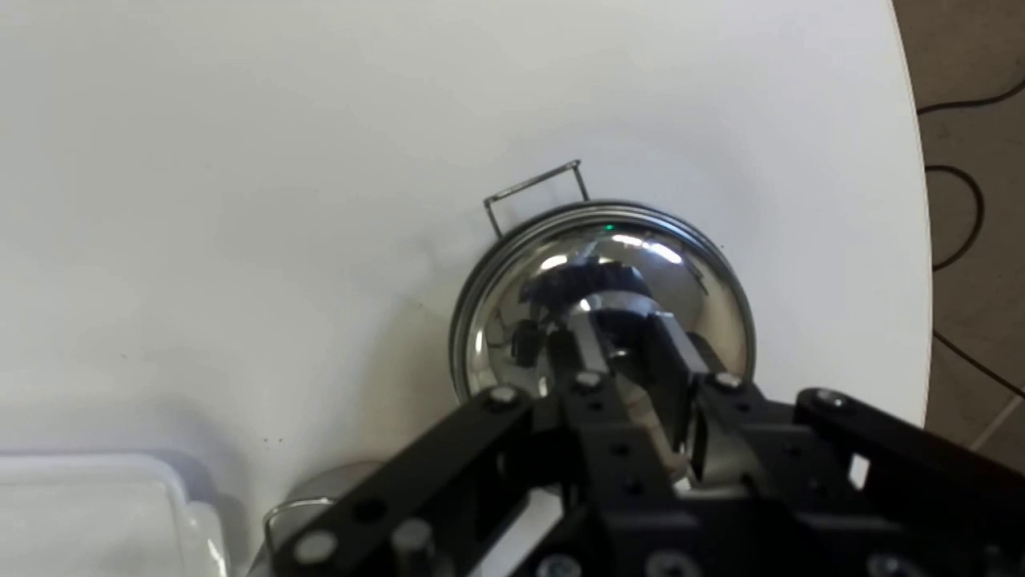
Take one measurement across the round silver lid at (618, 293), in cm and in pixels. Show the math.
Actual size: about 9.9 cm
Edge pixels: (456, 307), (738, 283)
Apparent size = sqrt((738 - 456)^2 + (307 - 283)^2) = 283 px
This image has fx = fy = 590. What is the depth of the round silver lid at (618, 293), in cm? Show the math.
Distance from the camera = focal length * actual size / apparent size = 590 * 9.9 / 283 = 20.6 cm
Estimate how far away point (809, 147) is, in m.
0.222
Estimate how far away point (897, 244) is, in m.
0.232
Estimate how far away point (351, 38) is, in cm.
20.6
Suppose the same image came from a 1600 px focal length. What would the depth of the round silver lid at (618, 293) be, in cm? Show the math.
Distance from the camera = focal length * actual size / apparent size = 1600 * 9.9 / 283 = 56.0 cm
